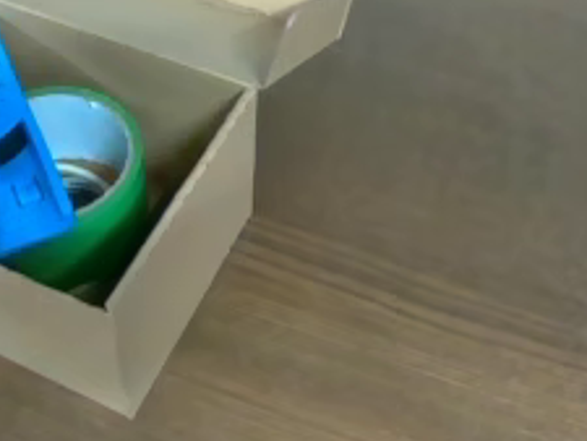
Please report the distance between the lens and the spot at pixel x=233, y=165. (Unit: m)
0.406

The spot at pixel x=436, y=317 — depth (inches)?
17.6

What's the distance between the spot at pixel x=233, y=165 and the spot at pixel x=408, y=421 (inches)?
5.7

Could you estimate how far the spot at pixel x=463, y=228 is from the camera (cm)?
48.0

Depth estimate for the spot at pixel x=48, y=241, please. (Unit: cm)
36.1

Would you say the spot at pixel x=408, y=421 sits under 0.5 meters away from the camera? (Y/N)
Y.

